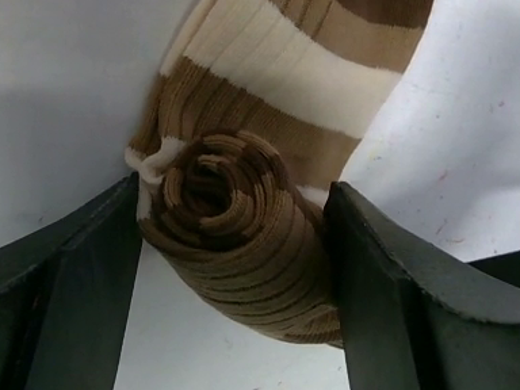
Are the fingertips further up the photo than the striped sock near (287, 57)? no
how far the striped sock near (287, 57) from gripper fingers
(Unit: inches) 1.6 inches
